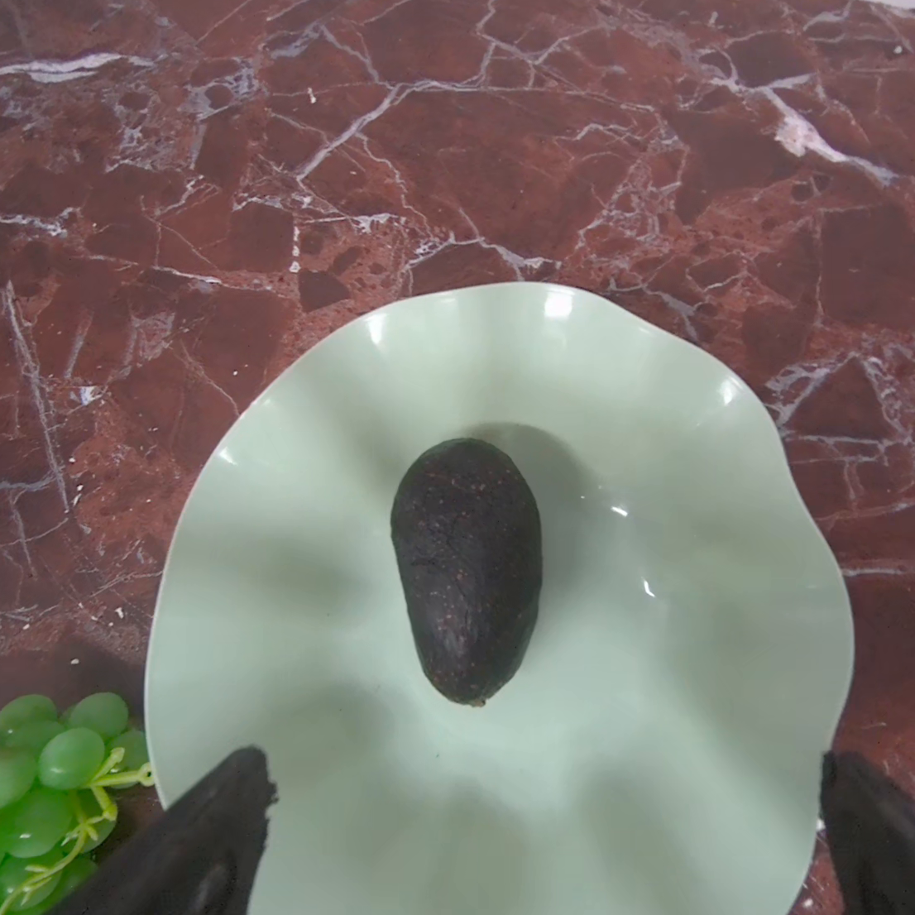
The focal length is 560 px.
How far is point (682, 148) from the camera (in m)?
0.304
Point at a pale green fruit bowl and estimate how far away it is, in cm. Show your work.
Pixel: (598, 812)
Endpoints: (155, 616), (850, 616)
Size in pixels = 850 - 155 = 695 px
Physical size ≈ 22.4 cm
Depth = focal length * physical size / size in pixels = 560 * 22.4 / 695 = 18.0 cm
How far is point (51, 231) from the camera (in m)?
0.321
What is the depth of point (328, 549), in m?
0.230
